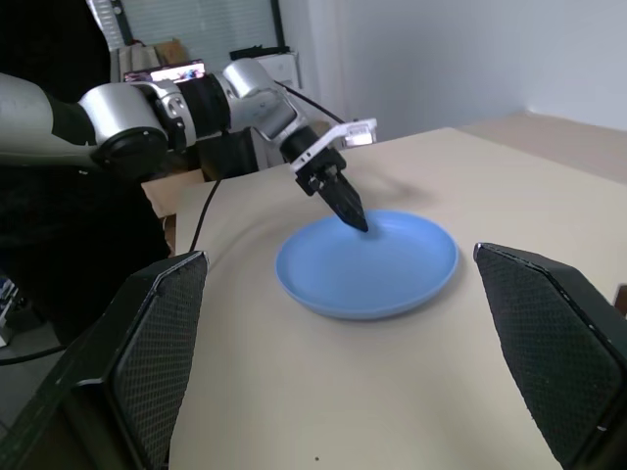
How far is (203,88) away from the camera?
38.6 centimetres

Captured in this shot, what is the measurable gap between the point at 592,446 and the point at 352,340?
26.5 centimetres

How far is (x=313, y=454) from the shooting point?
0.794 feet

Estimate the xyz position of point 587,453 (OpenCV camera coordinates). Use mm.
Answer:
(47, 36, 63)

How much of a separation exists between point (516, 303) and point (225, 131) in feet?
1.237

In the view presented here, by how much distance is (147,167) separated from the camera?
0.367 metres

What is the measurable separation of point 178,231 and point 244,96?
25.0 cm

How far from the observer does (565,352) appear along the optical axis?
0.067 meters

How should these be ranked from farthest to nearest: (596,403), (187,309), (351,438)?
(351,438) > (187,309) > (596,403)

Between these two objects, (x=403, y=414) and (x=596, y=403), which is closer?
(x=596, y=403)

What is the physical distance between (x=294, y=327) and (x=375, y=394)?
0.099 metres

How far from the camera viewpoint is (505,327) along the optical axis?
8.8 centimetres

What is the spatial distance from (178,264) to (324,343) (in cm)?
26.0

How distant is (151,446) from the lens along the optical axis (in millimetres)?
65

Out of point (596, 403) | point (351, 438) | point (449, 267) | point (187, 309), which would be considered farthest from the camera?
point (449, 267)

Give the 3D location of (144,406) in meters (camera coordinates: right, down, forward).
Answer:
(-0.027, 0.029, 0.064)

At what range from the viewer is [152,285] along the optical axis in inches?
2.81

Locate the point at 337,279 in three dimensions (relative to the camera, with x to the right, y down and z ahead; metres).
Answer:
(0.031, 0.044, 0.393)

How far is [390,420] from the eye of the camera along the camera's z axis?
0.254 m

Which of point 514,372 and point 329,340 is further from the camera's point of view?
point 329,340

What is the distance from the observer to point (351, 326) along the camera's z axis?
0.336 metres

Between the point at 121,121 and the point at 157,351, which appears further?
the point at 121,121

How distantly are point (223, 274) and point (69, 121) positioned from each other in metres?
0.212
